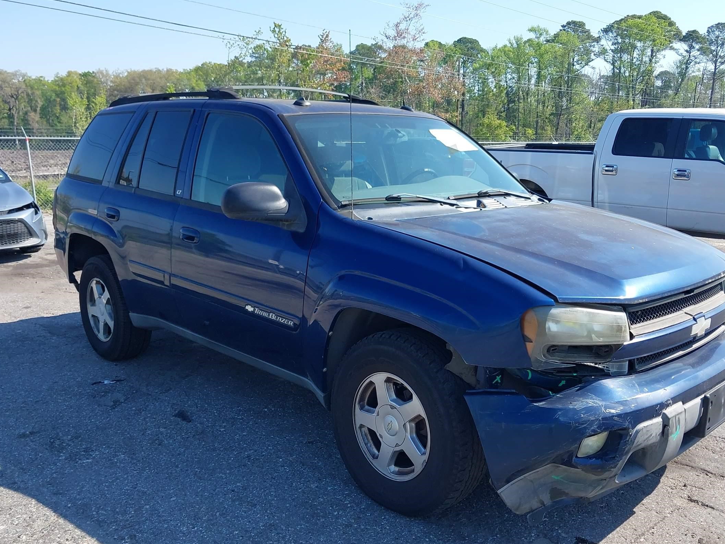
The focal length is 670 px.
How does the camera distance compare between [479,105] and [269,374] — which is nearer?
[269,374]

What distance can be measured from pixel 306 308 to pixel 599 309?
4.80 ft

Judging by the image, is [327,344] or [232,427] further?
[232,427]

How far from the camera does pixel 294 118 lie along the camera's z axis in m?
3.91

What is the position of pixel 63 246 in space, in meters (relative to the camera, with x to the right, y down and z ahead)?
(-2.52, -0.21, 5.76)

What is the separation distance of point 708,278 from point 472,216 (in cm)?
117

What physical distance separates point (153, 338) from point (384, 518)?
364cm

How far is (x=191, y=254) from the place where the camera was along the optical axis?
4.15m

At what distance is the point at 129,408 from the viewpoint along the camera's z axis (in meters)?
4.49

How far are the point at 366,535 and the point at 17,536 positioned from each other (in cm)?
155

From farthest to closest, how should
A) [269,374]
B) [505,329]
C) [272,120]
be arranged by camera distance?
[269,374], [272,120], [505,329]

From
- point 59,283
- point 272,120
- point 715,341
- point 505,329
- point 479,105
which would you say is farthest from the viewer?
point 479,105

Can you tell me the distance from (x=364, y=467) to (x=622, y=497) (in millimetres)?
1285

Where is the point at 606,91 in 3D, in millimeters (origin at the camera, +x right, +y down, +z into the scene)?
(20015, -14848, 54559)

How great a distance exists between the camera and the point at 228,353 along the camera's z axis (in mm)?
4121

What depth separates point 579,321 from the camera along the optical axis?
254cm

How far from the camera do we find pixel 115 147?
5.15m

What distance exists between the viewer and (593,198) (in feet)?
31.4

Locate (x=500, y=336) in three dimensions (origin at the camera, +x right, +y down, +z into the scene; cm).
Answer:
(54, 25, 259)

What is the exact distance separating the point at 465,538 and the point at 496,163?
2.61 m

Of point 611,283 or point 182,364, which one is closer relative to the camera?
point 611,283

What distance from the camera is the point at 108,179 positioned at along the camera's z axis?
202 inches

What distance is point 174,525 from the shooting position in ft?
10.1
